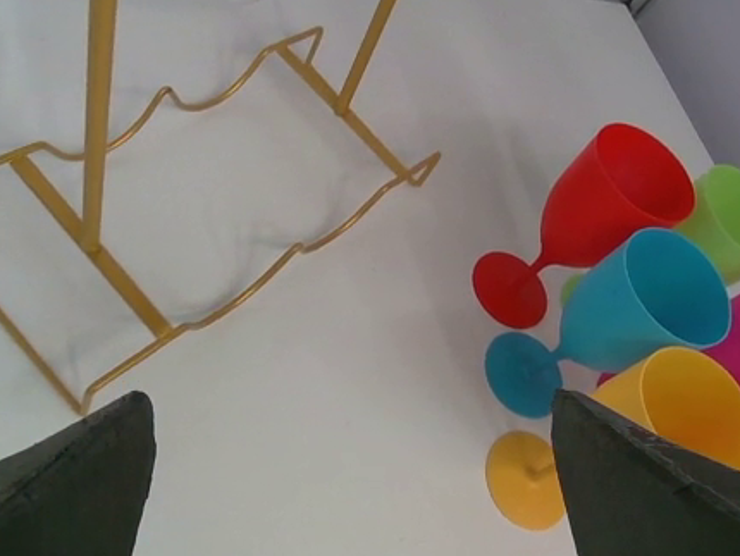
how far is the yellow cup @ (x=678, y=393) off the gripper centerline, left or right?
right by 20.1 centimeters
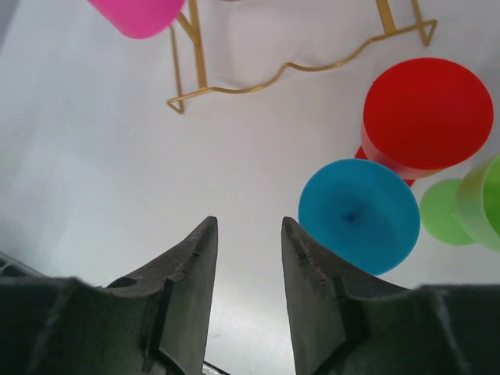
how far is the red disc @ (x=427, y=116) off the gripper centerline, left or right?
right by 12.9 centimeters
